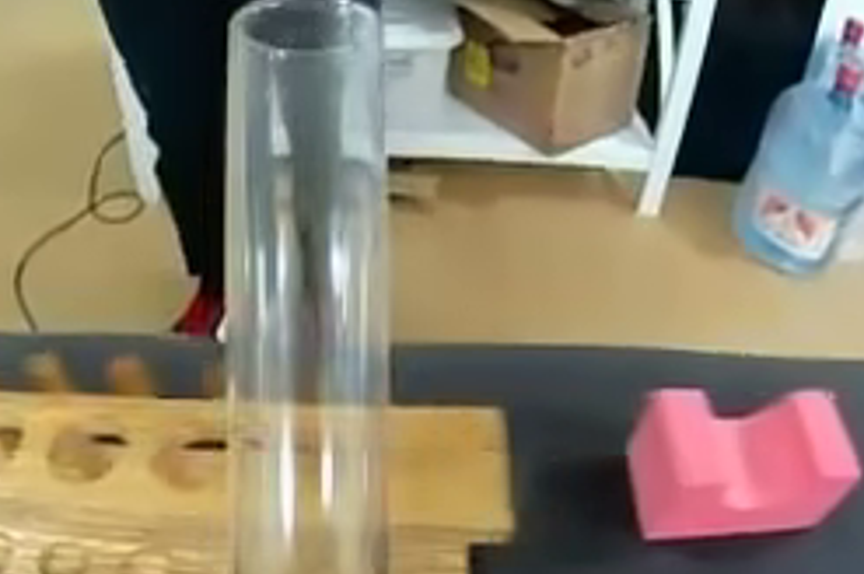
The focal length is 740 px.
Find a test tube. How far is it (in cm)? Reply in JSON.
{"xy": [306, 187], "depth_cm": 10.0}
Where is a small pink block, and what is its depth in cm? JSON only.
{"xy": [774, 470], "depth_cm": 23.9}
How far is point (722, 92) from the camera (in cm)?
143.6
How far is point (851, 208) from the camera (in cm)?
127.2
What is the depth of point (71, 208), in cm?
162.8
